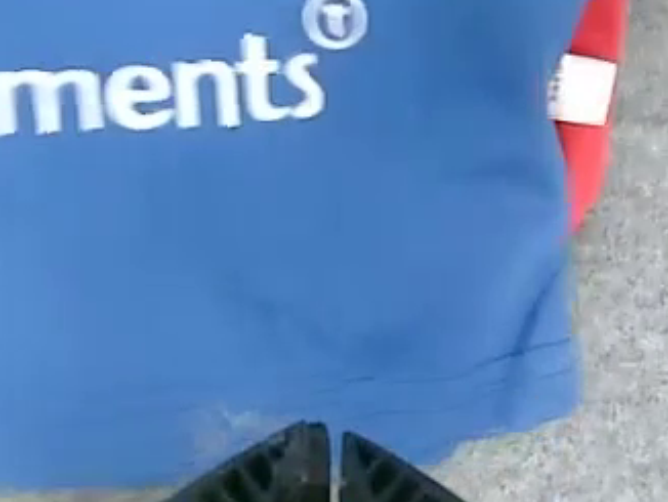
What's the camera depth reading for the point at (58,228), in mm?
About 198 mm.
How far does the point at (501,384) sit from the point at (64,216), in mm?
About 102 mm.
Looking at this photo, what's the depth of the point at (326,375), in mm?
About 202 mm.
